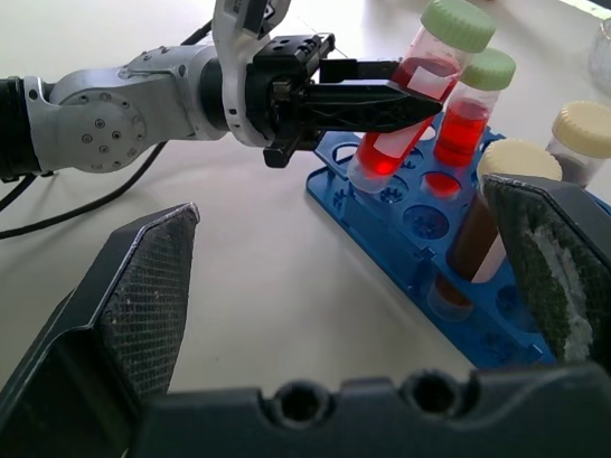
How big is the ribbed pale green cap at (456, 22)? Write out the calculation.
True size ≈ 3.3 cm
Edge pixels: (428, 6), (488, 40)
Apparent size = √((488 − 428)² + (40 − 6)²) = 69 px
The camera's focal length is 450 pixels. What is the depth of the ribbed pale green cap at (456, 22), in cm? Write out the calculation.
Distance = focal length × true size ÷ apparent size = 450 × 3.3 ÷ 69 = 21.5 cm
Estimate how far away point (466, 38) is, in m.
0.206
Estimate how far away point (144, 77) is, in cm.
24.3
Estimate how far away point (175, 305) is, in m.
0.086
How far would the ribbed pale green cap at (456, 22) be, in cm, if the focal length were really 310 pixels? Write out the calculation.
Distance = focal length × true size ÷ apparent size = 310 × 3.3 ÷ 69 = 14.8 cm
